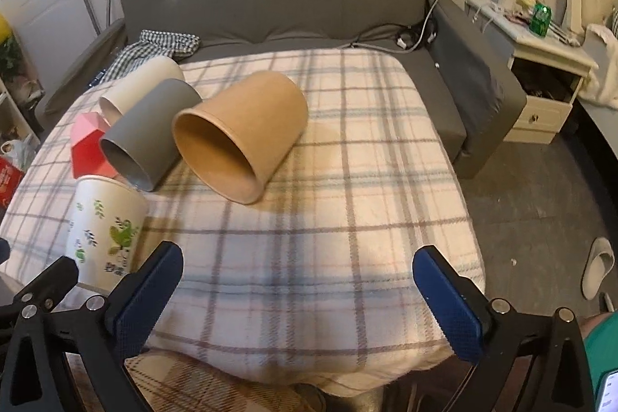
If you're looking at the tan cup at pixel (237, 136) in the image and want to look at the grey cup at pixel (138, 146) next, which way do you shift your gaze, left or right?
Left.
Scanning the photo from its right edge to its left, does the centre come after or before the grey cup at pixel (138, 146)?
Before.
